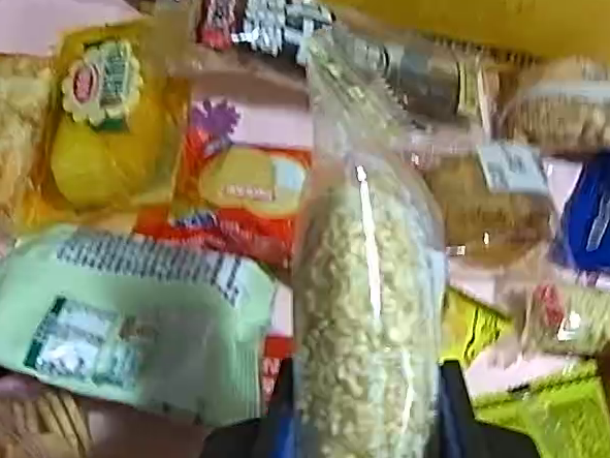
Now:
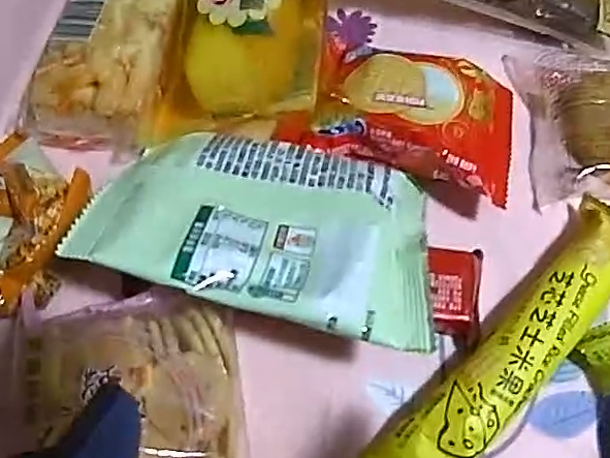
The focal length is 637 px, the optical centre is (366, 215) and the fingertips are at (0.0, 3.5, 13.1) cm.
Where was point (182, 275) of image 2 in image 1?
[33, 363]
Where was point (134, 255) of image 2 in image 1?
out of view
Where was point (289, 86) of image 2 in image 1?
[148, 180]
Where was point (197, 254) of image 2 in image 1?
[47, 344]
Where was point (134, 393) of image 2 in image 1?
out of view
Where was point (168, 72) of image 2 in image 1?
[39, 165]
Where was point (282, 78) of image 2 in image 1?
[140, 172]
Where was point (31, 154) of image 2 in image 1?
out of view
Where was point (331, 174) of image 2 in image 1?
[179, 267]
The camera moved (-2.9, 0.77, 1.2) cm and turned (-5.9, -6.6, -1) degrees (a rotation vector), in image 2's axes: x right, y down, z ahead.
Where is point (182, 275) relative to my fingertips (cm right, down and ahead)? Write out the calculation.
Same point in image 1: (33, 363)
Lens distortion: too large to triangulate
Depth: about 16.8 cm
Right of the camera = (x - centre x) * depth / focal length = (182 - 366) * 16.8 / 637 = -4.9 cm
Down from the camera = (y - centre y) * depth / focal length = (275 - 215) * 16.8 / 637 = 1.6 cm
Offset = (right, down, depth) - fingertips = (-4.9, 1.6, 16.8) - (0.0, 3.5, 13.1) = (-4.9, -1.9, 3.7) cm
Would closing now pinch that exact spot? no
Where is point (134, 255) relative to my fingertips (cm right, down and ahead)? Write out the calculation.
Same point in image 1: out of view, so can't triangulate
Depth: about 16.8 cm
Right of the camera: about -6.4 cm
Down from the camera: about 1.1 cm
Offset = (right, down, depth) - fingertips = (-6.4, 1.1, 16.8) - (0.0, 3.5, 13.1) = (-6.4, -2.4, 3.7) cm
Would closing now pinch that exact spot? no
